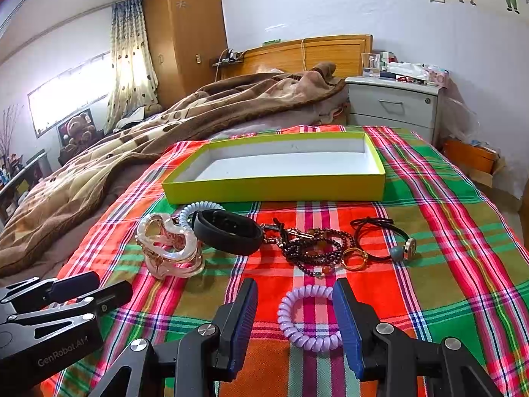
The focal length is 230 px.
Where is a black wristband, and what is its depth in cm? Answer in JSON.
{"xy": [228, 234], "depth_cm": 17.7}
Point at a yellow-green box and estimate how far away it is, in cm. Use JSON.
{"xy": [302, 165], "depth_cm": 33.0}
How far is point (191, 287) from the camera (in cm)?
18.0
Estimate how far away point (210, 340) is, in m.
0.072
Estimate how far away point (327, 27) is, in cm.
113.5
